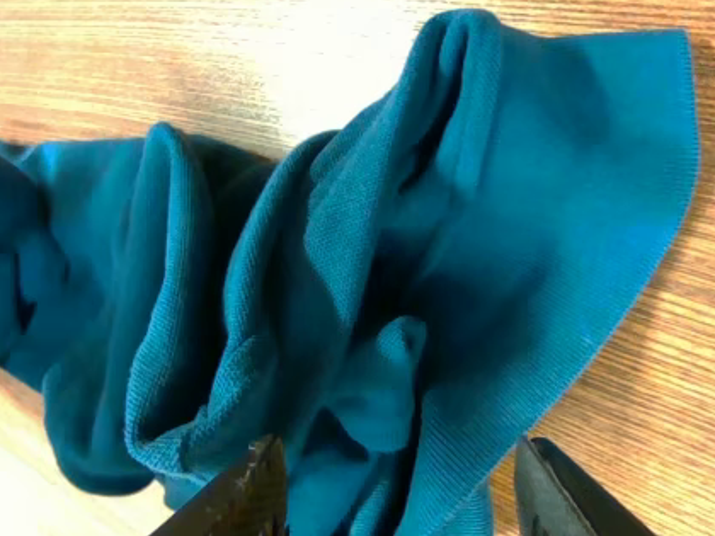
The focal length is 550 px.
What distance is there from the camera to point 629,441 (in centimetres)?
17.5

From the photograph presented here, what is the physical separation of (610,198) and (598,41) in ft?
0.159

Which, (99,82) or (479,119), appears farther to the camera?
(99,82)

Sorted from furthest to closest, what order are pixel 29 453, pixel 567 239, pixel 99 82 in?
1. pixel 29 453
2. pixel 99 82
3. pixel 567 239

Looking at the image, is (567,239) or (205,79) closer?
(567,239)

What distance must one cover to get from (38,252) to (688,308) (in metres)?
0.293

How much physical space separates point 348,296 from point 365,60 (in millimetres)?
119

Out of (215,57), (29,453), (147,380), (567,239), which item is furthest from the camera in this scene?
(29,453)

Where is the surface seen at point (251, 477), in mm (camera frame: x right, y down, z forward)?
(-14, 28, 76)

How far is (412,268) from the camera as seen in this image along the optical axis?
0.180 meters

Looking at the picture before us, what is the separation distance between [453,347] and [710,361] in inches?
3.13

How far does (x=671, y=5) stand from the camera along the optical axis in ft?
0.522

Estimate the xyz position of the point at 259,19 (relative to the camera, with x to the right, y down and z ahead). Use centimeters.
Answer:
(-4.4, -11.3, 25.4)

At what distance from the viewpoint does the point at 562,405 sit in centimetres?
18.7

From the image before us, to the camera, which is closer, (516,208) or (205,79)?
(516,208)

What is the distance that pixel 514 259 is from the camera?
0.174 metres

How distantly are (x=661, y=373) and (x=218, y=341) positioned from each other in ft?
0.450

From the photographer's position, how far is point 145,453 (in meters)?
0.134

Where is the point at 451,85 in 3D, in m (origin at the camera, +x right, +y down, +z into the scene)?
(0.028, -0.053, 0.159)

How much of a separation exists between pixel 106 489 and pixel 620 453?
21.6 cm

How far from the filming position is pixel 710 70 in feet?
0.506

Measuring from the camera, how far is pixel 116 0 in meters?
0.311

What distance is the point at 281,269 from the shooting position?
0.512 ft
